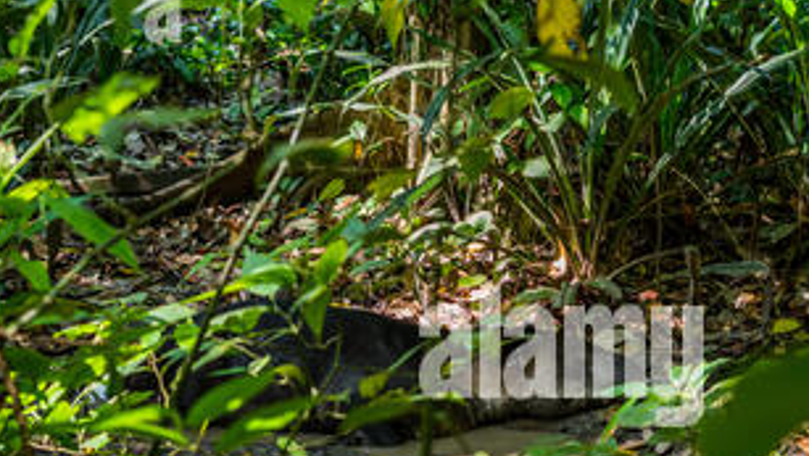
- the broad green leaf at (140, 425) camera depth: 232cm
